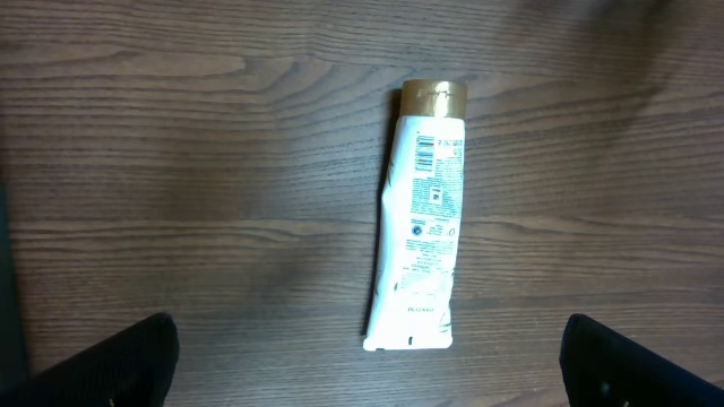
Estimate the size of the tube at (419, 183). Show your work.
Actual size ≈ 20.5 cm
Endpoints: (407, 348), (427, 79)
Size in pixels = √((427 − 407)² + (348 − 79)²) = 270 px
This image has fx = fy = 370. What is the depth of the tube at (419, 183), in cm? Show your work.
Distance from the camera = focal length × actual size / size in pixels = 370 × 20.5 / 270 = 28.1 cm
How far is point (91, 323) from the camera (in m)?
0.269
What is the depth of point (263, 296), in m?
0.288
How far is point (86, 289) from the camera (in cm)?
26.7
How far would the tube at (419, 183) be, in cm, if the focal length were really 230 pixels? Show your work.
Distance from the camera = focal length × actual size / size in pixels = 230 × 20.5 / 270 = 17.5 cm
